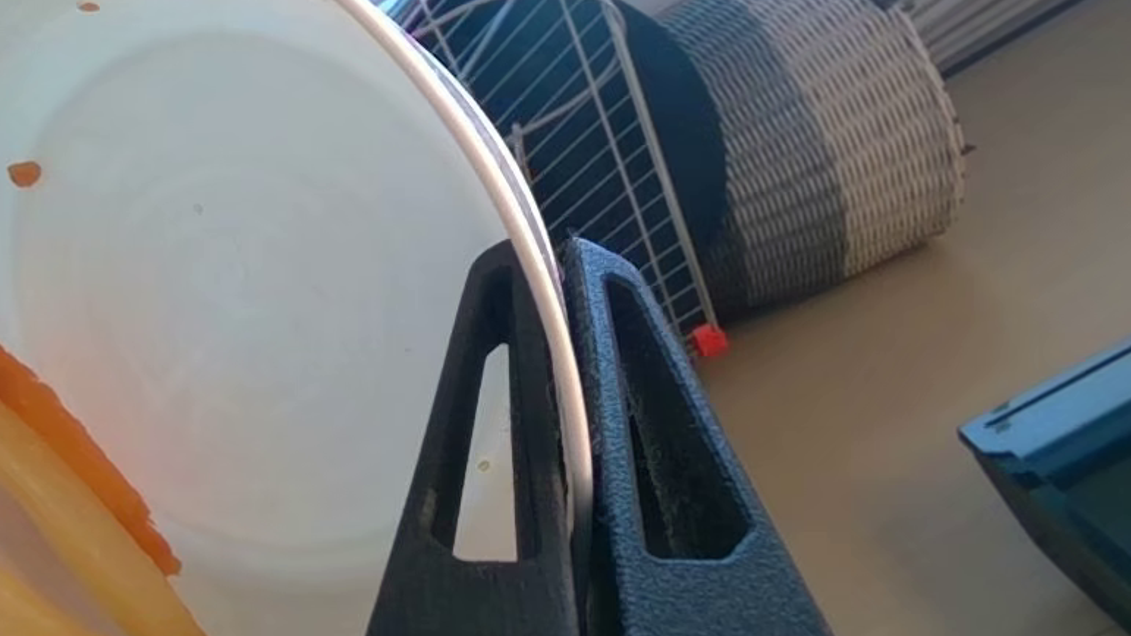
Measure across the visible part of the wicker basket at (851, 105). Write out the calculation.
True span ≈ 24.0 cm
Opposite edges: (723, 132), (941, 87)
Span in the image = √((941 − 723)² + (132 − 87)²) = 223 px
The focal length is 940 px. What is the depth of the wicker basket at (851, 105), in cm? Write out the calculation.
Depth = focal length × true span / span in the image = 940 × 24.0 / 223 = 101.2 cm
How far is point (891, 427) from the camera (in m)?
0.940
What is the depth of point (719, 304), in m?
1.093
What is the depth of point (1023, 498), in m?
0.703
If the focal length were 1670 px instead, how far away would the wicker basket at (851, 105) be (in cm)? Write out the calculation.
Depth = focal length × true span / span in the image = 1670 × 24.0 / 223 = 179.7 cm
